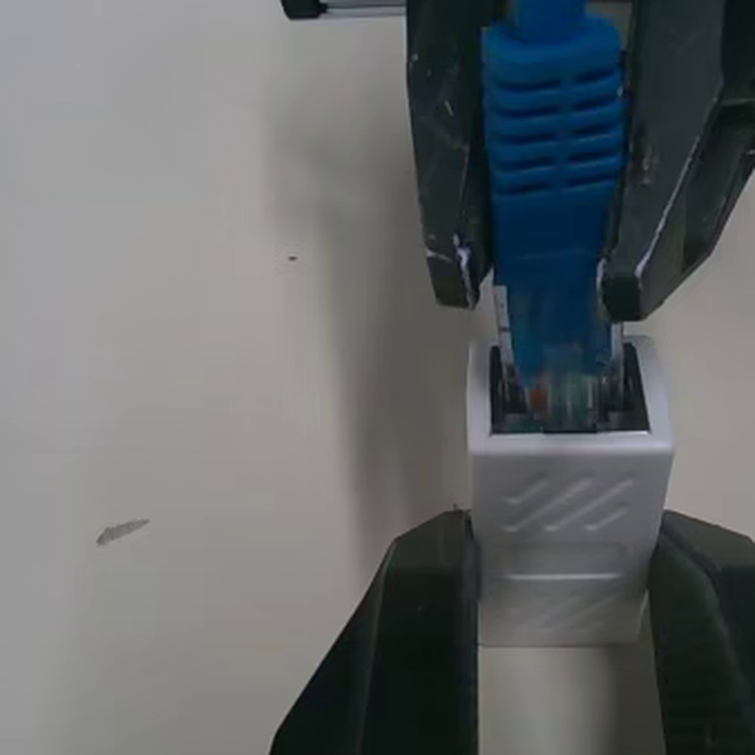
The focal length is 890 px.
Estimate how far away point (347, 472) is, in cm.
13.0
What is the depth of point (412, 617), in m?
0.073
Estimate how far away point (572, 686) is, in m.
0.103
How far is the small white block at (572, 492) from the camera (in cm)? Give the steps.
Real size ≈ 1.9 cm
Edge pixels: (472, 497), (666, 488)
Apparent size = sqrt((666 - 472)^2 + (497 - 488)^2) = 194 px
Depth = focal length * real size / apparent size = 890 * 1.9 / 194 = 8.7 cm
